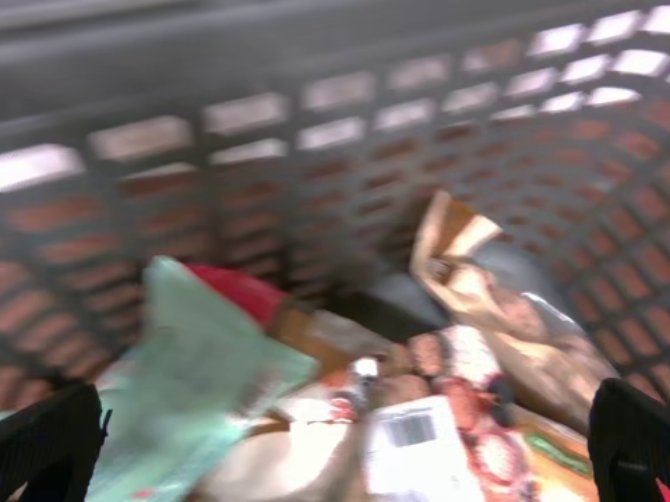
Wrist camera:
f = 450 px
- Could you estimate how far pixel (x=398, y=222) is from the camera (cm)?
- 28.7 cm
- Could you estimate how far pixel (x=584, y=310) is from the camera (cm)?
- 37.6 cm
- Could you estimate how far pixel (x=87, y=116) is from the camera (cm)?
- 13.0 cm
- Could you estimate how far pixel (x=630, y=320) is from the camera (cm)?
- 33.5 cm
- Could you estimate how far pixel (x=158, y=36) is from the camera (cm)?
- 12.2 cm
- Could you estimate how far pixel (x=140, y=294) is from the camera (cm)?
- 21.5 cm
